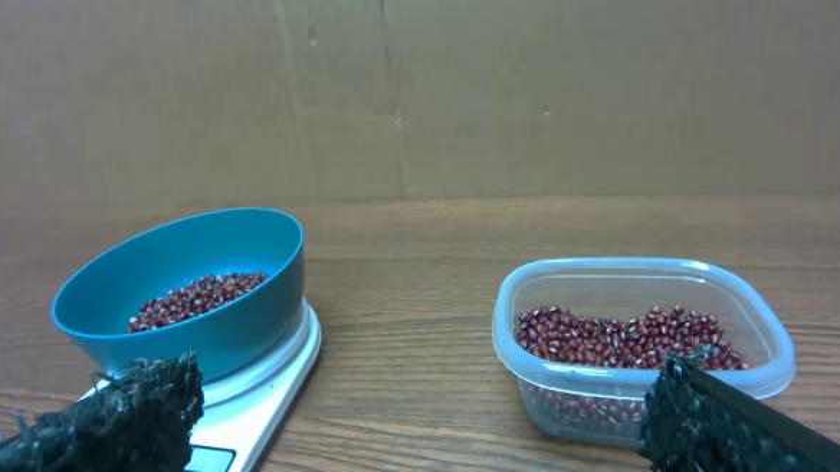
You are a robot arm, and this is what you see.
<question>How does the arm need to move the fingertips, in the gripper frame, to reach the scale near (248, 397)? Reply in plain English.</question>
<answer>Along the gripper's own axes, the scale is offset from the fingertips by 4.9in left, 6.9in down and 6.3in forward.</answer>
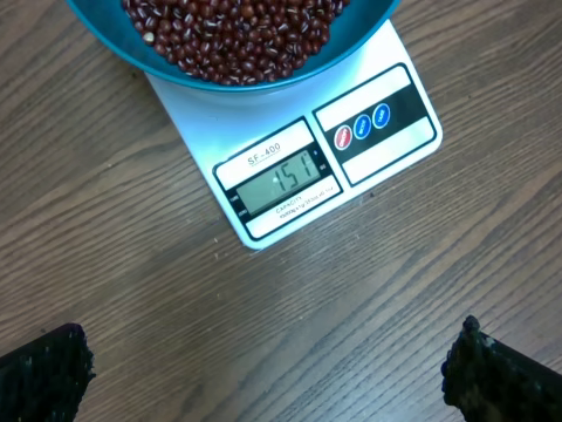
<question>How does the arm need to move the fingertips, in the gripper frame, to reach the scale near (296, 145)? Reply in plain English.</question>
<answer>Along the gripper's own axes, the scale is offset from the fingertips by 0.5in right, 0.1in up and 6.5in forward.</answer>
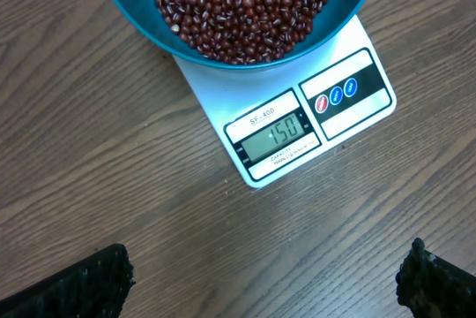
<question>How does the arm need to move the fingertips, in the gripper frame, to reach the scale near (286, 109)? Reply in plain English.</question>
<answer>Along the gripper's own axes, the scale is offset from the fingertips by 0.5in right, 0.1in up and 6.5in forward.</answer>
